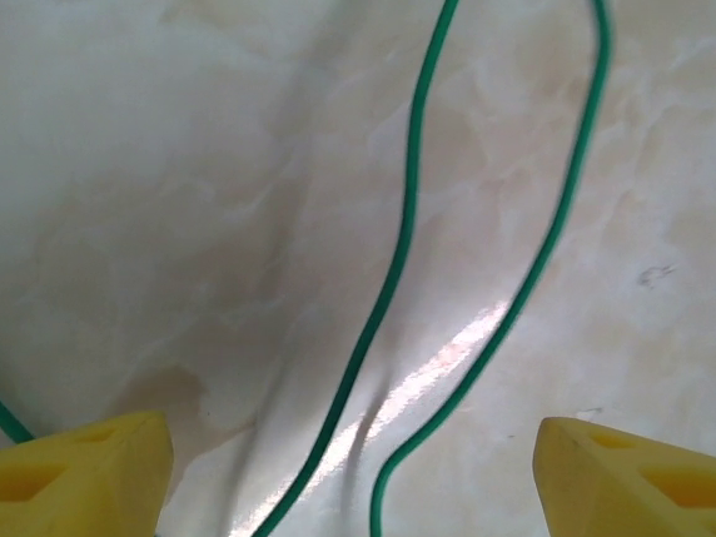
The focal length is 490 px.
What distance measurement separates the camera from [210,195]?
114 mm

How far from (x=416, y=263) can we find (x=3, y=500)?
3.88 inches

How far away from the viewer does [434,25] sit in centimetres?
13.1

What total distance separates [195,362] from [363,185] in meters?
0.060

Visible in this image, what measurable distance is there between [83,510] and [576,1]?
173mm

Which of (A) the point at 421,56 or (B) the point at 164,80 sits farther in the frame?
(A) the point at 421,56

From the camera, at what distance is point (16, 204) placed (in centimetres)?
10.1

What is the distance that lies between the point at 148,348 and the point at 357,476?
0.209ft

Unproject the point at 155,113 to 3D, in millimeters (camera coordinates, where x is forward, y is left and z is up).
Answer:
(109, 45, 35)

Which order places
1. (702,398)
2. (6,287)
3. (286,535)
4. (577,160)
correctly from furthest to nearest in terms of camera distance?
(702,398)
(577,160)
(286,535)
(6,287)

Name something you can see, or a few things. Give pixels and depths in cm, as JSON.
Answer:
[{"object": "bench", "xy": [147, 144], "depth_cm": 10.9}]

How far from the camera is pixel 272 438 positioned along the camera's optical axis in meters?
0.123

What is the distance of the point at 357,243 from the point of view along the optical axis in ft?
0.418

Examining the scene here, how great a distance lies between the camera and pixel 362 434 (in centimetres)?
13.1

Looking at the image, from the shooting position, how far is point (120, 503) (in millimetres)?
76

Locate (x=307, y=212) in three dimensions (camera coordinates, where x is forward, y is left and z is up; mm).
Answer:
(122, 13, 14)

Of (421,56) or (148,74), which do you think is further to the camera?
(421,56)

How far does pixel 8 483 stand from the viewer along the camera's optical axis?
7.1cm
